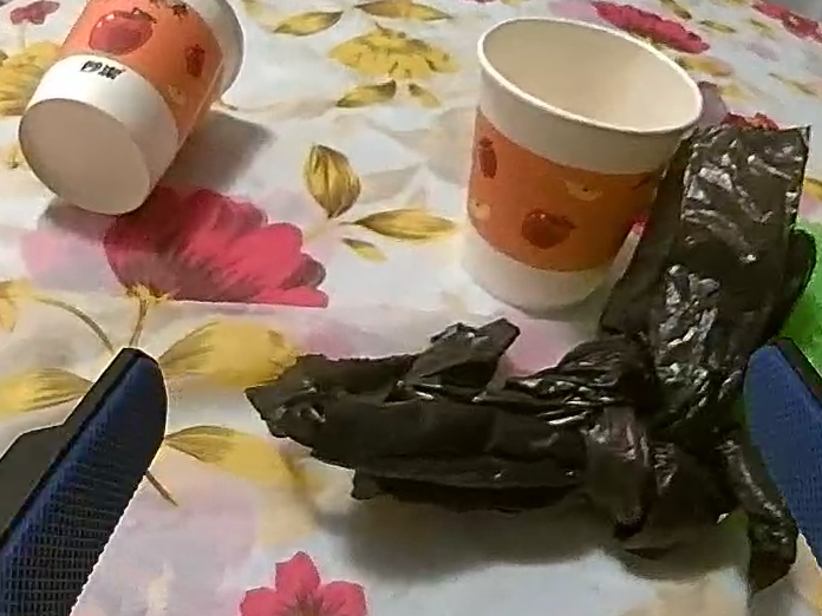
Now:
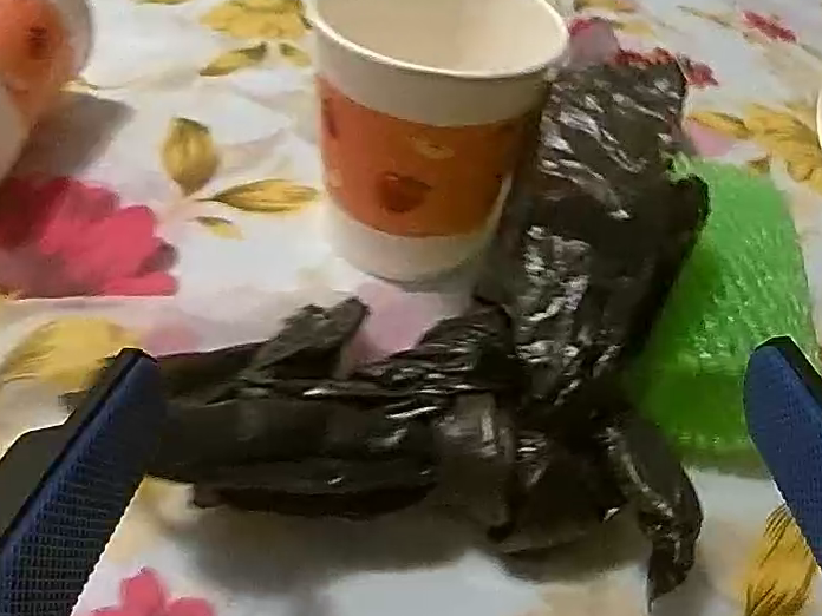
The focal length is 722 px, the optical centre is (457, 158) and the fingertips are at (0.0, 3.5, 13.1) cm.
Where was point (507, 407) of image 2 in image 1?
[644, 420]
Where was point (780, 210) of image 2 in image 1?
out of view
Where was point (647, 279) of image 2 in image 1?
[766, 315]
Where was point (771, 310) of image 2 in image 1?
out of view
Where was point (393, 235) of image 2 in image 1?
[533, 267]
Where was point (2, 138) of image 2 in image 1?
[160, 148]
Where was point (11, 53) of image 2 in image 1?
[173, 69]
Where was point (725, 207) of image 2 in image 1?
[821, 259]
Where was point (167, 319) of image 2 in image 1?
[322, 328]
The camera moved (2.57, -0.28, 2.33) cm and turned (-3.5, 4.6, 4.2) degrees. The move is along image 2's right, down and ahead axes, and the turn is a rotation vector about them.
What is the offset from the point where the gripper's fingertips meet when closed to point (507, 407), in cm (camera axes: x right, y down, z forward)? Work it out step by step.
Same point in image 1: (644, 420)
Lens distortion: too large to triangulate
Estimated depth: about 14.8 cm
Right of the camera: about 1.1 cm
Down from the camera: about 5.4 cm
From the fingertips = (right, down, depth) - fingertips = (1.1, 5.4, 14.8) - (0.0, 3.5, 13.1) = (1.1, 1.9, 1.7) cm
Between the fingers? no
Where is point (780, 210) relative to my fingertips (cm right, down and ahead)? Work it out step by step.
Same point in image 1: out of view, so can't triangulate
Estimated depth: about 23.6 cm
Right of the camera: about 11.4 cm
Down from the camera: about 1.9 cm
From the fingertips = (right, down, depth) - fingertips = (11.4, 1.9, 23.6) - (0.0, 3.5, 13.1) = (11.4, -1.6, 10.5) cm
Between the fingers? no
